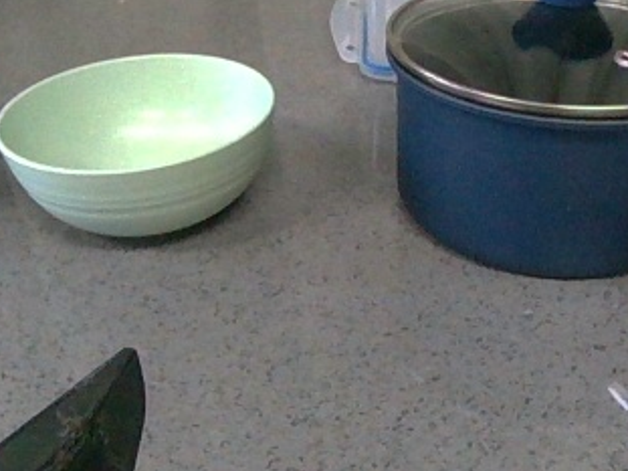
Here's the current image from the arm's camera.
How far does the camera sit from the surface at (612, 150)? Measure in mm.
The depth is 315 mm.

Tell me the distance between the navy lidded saucepan @ (564, 122) and the surface at (378, 75). Measure in mm.
Roughly 262 mm.

How far is it from the surface at (515, 182) over to the surface at (186, 13)? Measure in mm.
Approximately 441 mm.

For this image, is the camera closer to the navy lidded saucepan @ (564, 122) or not, when compared with the surface at (186, 13)? Write 1 for yes and 0 for no.
1

How far is the surface at (505, 112) from where the picture was taken? Measure in mm.
It's roughly 318 mm from the lens.

